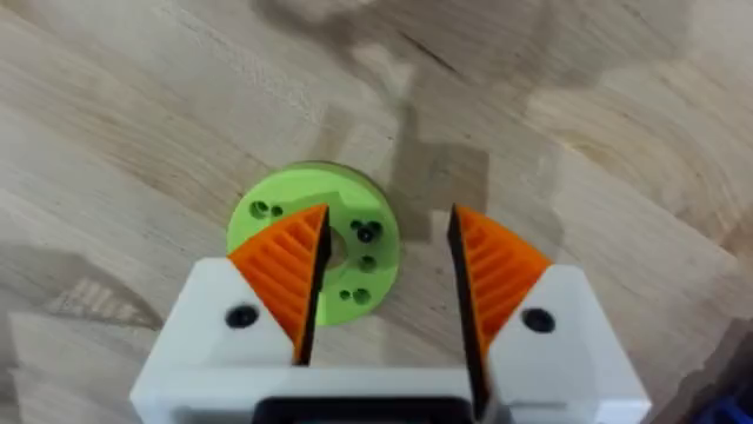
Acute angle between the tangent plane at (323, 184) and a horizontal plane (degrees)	24°
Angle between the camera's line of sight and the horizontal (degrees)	71°
